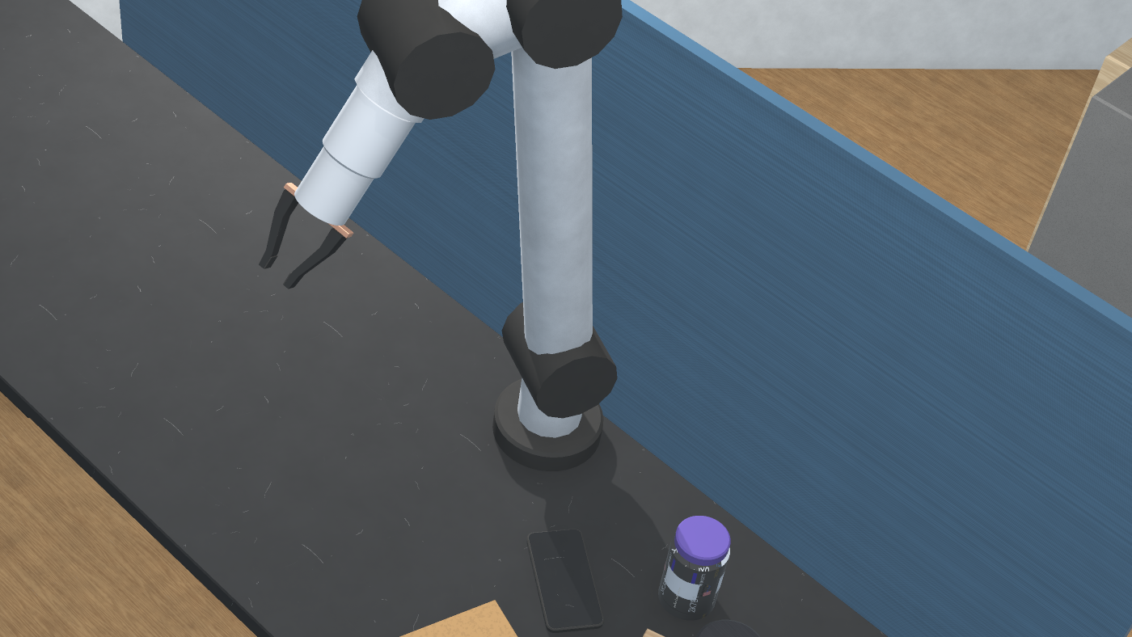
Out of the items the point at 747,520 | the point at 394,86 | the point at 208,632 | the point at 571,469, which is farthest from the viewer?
the point at 208,632

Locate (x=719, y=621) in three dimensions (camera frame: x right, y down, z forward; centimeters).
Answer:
(17.6, 34.8, 200.5)

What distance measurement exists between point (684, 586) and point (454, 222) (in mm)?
828

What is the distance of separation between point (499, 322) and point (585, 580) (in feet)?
2.25

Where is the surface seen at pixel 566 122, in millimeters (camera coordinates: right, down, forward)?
(0, -202, 1793)

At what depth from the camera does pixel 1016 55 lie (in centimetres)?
451.2

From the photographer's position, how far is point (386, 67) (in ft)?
5.60

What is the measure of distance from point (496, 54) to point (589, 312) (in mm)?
420

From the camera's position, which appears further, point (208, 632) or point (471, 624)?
point (208, 632)

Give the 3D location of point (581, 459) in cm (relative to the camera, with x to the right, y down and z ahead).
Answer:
(2.0, 17.7, 218.1)

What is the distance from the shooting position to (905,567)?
226.8cm

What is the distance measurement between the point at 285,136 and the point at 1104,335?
145.8 cm

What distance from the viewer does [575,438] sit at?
7.138ft

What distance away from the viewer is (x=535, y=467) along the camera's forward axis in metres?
2.17

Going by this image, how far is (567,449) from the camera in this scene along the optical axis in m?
2.16

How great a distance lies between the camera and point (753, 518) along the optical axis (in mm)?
2447

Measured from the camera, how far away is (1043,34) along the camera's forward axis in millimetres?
4474

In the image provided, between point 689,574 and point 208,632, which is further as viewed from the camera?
point 208,632

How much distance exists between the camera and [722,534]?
198.4 cm

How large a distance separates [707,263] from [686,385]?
225 millimetres

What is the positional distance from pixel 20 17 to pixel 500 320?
881mm

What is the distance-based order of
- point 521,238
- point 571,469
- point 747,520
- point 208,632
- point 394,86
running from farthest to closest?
point 208,632 → point 747,520 → point 571,469 → point 521,238 → point 394,86

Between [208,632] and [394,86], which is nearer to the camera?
[394,86]
